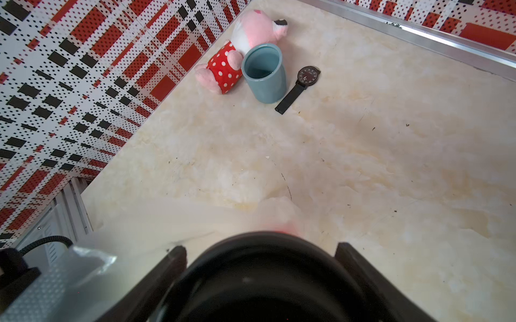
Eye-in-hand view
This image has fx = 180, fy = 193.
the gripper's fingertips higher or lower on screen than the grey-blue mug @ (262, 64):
lower
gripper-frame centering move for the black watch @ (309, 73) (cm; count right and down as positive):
(10, -7)
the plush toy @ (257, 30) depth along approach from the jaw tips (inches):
13
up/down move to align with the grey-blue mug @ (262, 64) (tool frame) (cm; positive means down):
-8
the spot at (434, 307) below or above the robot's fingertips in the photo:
below
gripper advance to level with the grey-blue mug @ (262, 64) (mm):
331
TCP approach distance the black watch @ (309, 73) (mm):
335
